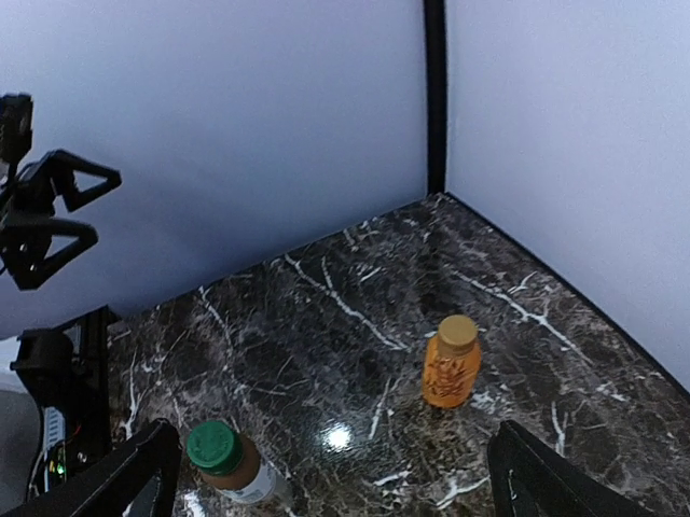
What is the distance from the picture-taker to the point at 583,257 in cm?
48.6

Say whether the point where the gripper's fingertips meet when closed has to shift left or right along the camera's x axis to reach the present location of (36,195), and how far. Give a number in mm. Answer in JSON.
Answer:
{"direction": "left", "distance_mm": 267}

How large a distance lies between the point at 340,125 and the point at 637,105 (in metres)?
0.471

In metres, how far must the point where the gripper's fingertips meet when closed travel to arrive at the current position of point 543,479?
0.055

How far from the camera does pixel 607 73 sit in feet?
1.096

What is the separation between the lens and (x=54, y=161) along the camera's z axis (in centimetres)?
27.9

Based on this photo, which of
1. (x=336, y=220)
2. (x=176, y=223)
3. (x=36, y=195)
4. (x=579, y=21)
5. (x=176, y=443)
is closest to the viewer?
(x=176, y=443)

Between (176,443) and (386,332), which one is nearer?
(176,443)

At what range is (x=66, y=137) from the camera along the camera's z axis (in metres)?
0.417

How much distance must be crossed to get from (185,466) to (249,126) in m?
0.494

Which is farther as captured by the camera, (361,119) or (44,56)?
(361,119)

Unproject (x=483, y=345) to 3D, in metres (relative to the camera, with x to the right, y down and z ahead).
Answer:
(0.199, 0.115, 0.458)

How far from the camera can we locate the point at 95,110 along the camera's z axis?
41.9 centimetres

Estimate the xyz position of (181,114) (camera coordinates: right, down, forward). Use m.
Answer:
(-0.227, -0.214, 0.487)

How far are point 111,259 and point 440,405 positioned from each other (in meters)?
0.559

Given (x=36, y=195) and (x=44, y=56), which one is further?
(x=44, y=56)

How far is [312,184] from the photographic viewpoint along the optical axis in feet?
2.171

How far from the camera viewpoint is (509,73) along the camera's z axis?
48.4cm

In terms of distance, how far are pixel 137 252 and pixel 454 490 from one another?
58.8 cm

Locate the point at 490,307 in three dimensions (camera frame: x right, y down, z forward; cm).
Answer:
(22.6, 7.0, 50.4)

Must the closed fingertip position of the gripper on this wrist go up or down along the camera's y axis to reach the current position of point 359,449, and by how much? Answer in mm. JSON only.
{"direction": "down", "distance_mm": 161}

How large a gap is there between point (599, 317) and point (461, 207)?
342 mm

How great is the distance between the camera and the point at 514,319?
1.578 feet

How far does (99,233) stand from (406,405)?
20.97 inches

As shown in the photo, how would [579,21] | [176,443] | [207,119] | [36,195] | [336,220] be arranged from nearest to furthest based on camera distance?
[176,443] < [36,195] < [579,21] < [207,119] < [336,220]

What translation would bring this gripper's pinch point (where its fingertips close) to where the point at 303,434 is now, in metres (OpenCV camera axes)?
(-0.037, 0.153, 0.303)

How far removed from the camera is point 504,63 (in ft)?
1.585
